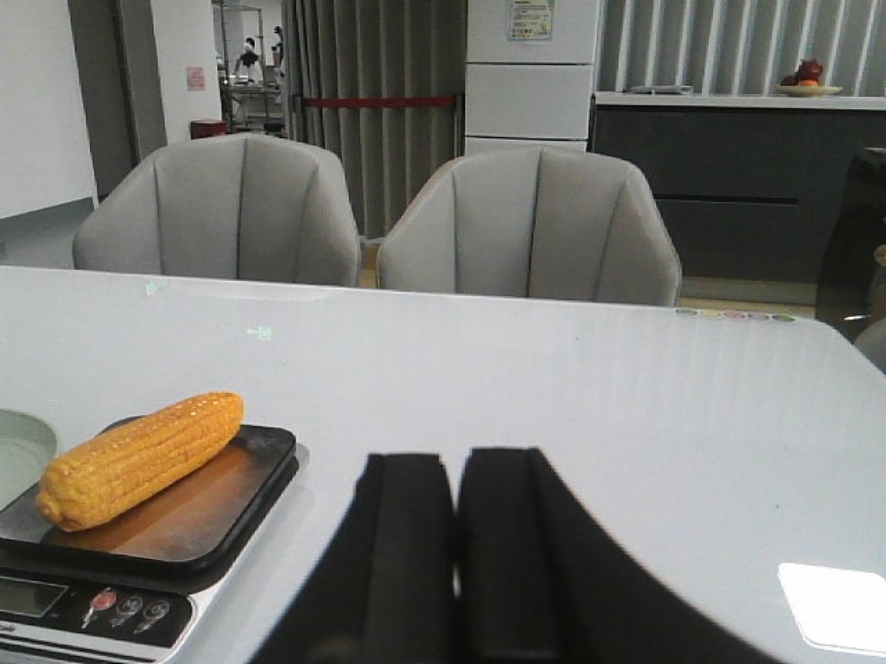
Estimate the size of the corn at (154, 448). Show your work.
Physical size: about 13.1 cm
Opposite edges: (40, 513), (241, 399)
Apparent size = sqrt((241 - 40)^2 + (513 - 399)^2) = 231 px
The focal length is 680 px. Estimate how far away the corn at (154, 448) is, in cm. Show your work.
Depth = focal length * physical size / apparent size = 680 * 13.1 / 231 = 38.6 cm
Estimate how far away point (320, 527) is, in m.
0.43
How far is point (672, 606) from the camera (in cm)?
7.3
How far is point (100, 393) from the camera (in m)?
0.61
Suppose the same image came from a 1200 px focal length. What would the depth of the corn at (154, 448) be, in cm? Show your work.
Depth = focal length * physical size / apparent size = 1200 * 13.1 / 231 = 68.1 cm
